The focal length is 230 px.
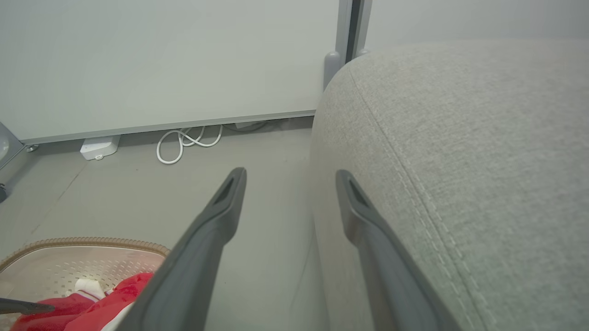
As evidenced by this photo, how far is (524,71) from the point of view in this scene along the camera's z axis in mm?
179

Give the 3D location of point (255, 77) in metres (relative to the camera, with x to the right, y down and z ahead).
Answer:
(-0.097, -0.226, 0.583)

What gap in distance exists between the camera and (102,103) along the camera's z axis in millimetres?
592

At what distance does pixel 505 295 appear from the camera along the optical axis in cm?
8.7

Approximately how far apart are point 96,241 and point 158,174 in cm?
33.5

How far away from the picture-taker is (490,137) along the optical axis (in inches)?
5.29

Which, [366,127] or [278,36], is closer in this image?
[366,127]

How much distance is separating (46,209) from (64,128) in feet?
0.783

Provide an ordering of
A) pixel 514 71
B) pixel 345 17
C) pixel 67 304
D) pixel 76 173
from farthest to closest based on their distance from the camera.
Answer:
pixel 76 173 > pixel 345 17 > pixel 67 304 > pixel 514 71

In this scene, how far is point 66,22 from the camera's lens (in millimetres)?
452

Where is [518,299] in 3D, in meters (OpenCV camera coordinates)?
(0.091, 0.055, 0.084)

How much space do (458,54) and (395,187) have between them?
0.180 m

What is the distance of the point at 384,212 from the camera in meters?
0.144

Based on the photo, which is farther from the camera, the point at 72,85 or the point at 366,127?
the point at 72,85

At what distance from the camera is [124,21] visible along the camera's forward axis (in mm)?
466

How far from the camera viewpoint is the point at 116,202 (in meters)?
0.563

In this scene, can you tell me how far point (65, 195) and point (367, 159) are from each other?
0.794 meters

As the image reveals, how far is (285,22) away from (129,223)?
58.8cm

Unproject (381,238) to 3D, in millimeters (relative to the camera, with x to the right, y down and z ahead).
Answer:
(27, 23, 68)

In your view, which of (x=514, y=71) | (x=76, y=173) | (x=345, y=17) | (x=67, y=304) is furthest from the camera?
(x=76, y=173)

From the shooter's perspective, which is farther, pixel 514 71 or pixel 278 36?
pixel 278 36

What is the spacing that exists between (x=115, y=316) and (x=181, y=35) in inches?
21.07

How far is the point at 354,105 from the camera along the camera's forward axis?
222mm
